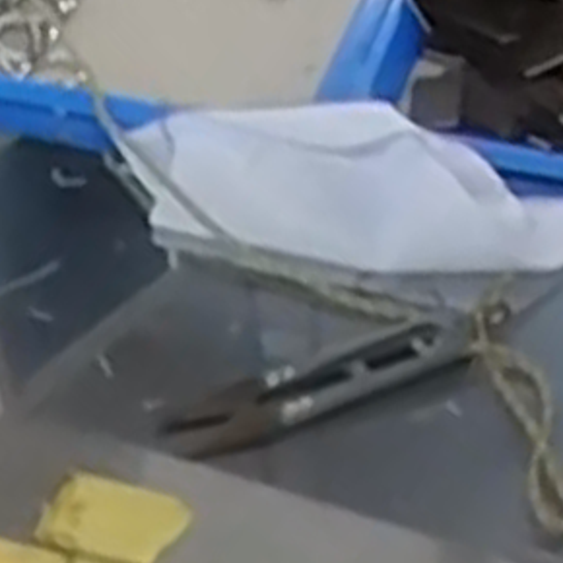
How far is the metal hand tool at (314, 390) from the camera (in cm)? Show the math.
Edge pixels: (163, 445), (458, 335)
Real size across the view ≈ 10.0 cm
Size in pixels = sqrt((458 - 163)^2 + (445 - 335)^2) = 315 px
Focal length ≈ 1440 px
Distance = focal length * real size / size in pixels = 1440 * 10.0 / 315 = 45.7 cm
